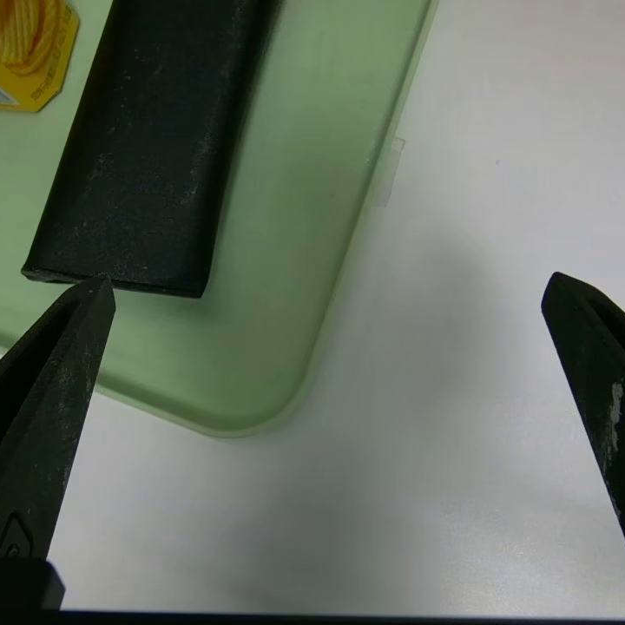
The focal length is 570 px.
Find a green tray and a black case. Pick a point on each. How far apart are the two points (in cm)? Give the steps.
Green tray: pixel (209, 358), depth ≈ 23.5 cm
Black case: pixel (128, 222), depth ≈ 21.4 cm
Gap in the image plane ≈ 6.0 cm
Depth gap = 23.5 − 21.4 = 2.1 cm
Distance = √(gap in the image plane² + depth gap²) = √(6.0² + 2.1²) = 6.4 cm
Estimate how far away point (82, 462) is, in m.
0.24
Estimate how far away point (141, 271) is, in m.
0.21
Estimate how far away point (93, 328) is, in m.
0.11
